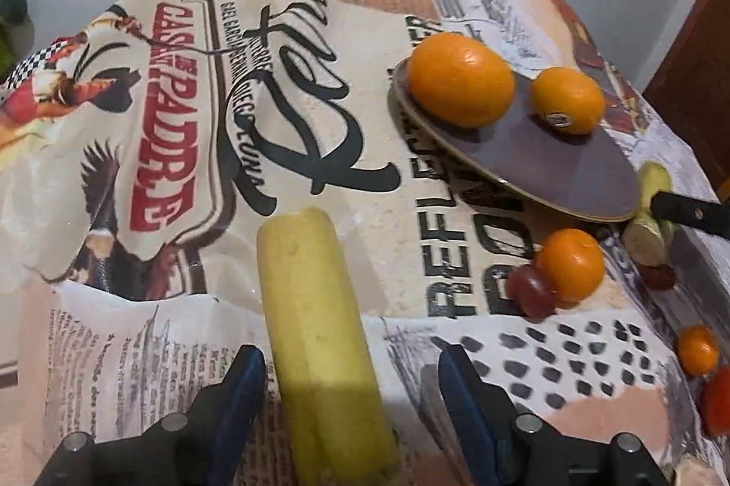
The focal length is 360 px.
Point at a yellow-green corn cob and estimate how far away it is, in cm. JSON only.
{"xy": [321, 346], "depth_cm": 11.2}
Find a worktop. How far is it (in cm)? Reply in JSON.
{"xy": [118, 328], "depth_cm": 12.1}
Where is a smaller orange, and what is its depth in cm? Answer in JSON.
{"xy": [570, 264], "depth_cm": 14.7}
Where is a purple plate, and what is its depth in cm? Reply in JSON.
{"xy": [558, 164], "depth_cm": 21.6}
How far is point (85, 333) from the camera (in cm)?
11.6
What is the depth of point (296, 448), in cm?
10.5
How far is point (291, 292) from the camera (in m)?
0.120
